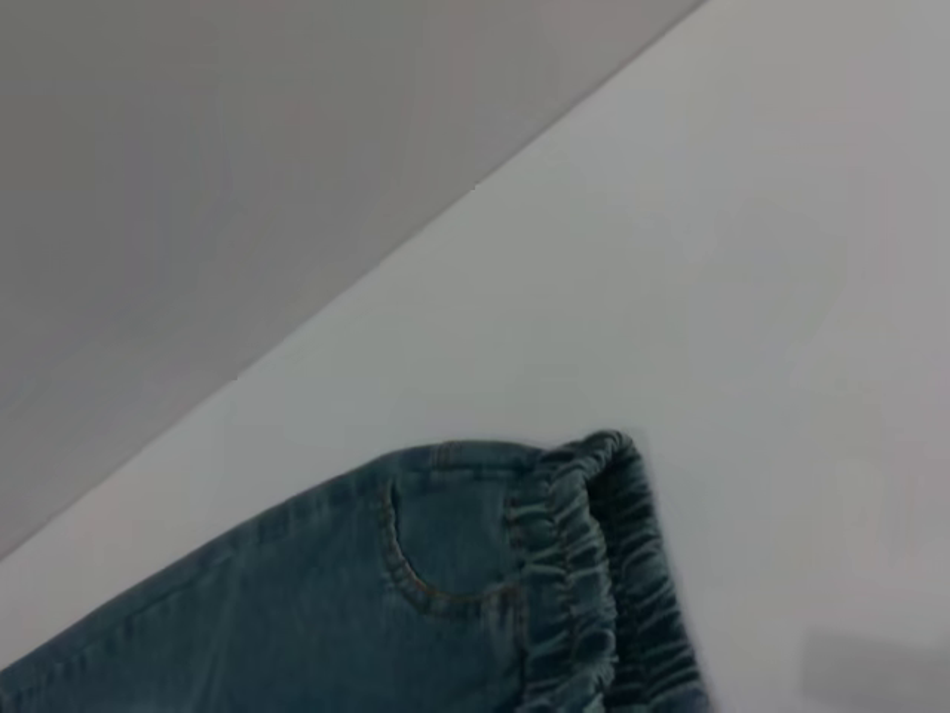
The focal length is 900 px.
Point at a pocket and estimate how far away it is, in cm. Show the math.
Pixel: (447, 550)
Opposite edges: (446, 483), (449, 616)
Apparent size = √((449 − 446)² + (616 − 483)²) = 133 px
Physical size ≈ 6.0 cm
Distance = focal length × physical size / apparent size = 900 × 6.0 / 133 = 40.6 cm
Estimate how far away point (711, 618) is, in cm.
32.3
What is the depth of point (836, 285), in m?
0.344
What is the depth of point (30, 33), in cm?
36.8
